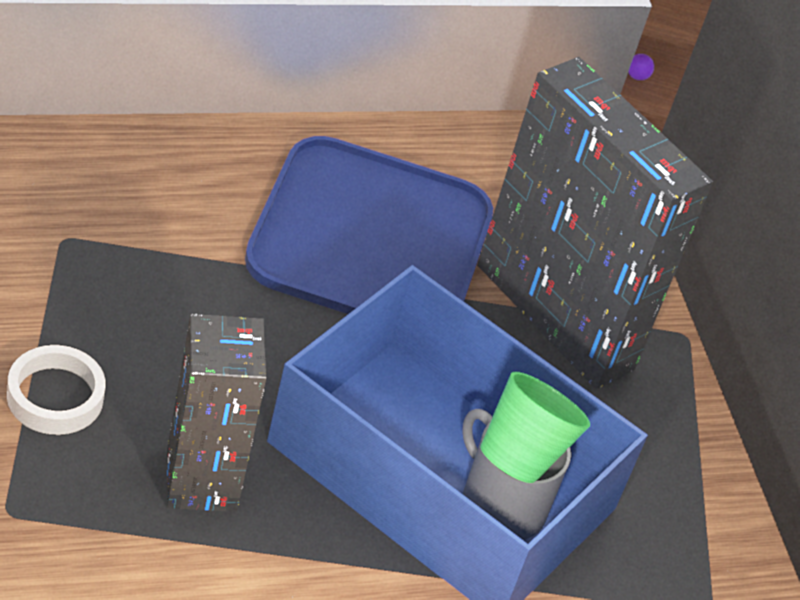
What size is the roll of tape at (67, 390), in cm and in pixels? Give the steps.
True size: about 9.3 cm
Edge pixels: (8, 386), (103, 393)
Apparent size = sqrt((103 - 8)^2 + (393 - 386)^2) = 95 px
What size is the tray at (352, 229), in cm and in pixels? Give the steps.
True size: about 24.2 cm
Edge pixels: (267, 202), (474, 269)
Apparent size = sqrt((474 - 267)^2 + (269 - 202)^2) = 218 px
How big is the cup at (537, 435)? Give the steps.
True size: about 7.6 cm
Edge pixels: (496, 408), (563, 452)
Apparent size = sqrt((563 - 496)^2 + (452 - 408)^2) = 80 px
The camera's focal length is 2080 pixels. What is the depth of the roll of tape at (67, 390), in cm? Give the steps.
Distance = focal length * true size / apparent size = 2080 * 9.3 / 95 = 203.6 cm
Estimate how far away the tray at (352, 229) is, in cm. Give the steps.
Distance = focal length * true size / apparent size = 2080 * 24.2 / 218 = 230.9 cm
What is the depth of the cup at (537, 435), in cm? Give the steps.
Distance = focal length * true size / apparent size = 2080 * 7.6 / 80 = 197.6 cm
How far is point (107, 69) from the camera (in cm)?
231.5
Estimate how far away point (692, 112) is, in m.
2.53
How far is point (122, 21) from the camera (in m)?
2.27
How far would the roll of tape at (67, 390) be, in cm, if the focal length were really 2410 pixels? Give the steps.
Distance = focal length * true size / apparent size = 2410 * 9.3 / 95 = 235.9 cm
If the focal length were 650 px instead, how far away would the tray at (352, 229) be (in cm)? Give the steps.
Distance = focal length * true size / apparent size = 650 * 24.2 / 218 = 72.2 cm
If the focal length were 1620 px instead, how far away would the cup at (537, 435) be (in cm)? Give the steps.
Distance = focal length * true size / apparent size = 1620 * 7.6 / 80 = 153.9 cm
